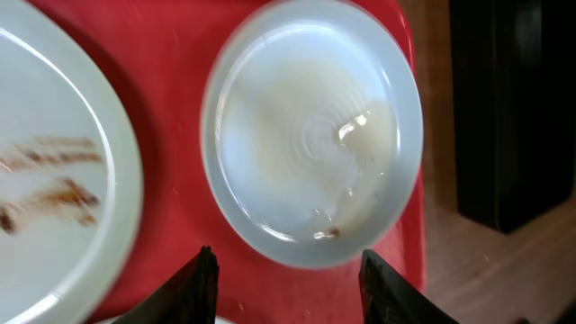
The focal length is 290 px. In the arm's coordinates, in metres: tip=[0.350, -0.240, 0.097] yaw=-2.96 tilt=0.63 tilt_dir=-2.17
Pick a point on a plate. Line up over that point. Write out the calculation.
Plate: pixel (70, 169)
Going straight down, the gripper lands at: (212, 211)
Error right in the image ≈ -0.074 m
Error up in the image ≈ 0.027 m
Image right, in the arm's axes = (cos(yaw), sin(yaw)) = (cos(-2.96), sin(-2.96)) = (-0.984, -0.181)
Image up, in the arm's axes = (-sin(yaw), cos(yaw)) = (0.181, -0.984)
Move = error right × image right + error up × image up = -0.074 × (-0.984, -0.181) + 0.027 × (0.181, -0.984) = (0.078, -0.013) m
Goal = tip + move = (0.350, -0.240) + (0.078, -0.013) = (0.428, -0.253) m
Length of the move = √(0.078² + (-0.013)²) = 0.079 m
Lined up to begin with (within 0.02 m)? 0.079 ≥ 0.02, so no
